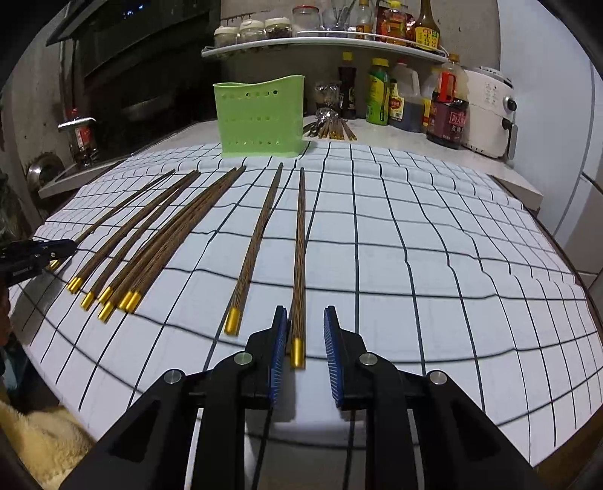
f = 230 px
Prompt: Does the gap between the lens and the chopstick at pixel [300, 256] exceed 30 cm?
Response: No

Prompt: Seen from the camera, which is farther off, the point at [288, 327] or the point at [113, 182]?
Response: The point at [113, 182]

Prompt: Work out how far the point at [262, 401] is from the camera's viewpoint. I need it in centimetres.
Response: 6.3 cm

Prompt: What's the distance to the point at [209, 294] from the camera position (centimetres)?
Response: 14.4 cm

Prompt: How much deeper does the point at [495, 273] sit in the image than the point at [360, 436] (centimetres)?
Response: 7.0 cm

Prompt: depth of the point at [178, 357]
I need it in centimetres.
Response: 11.0 cm

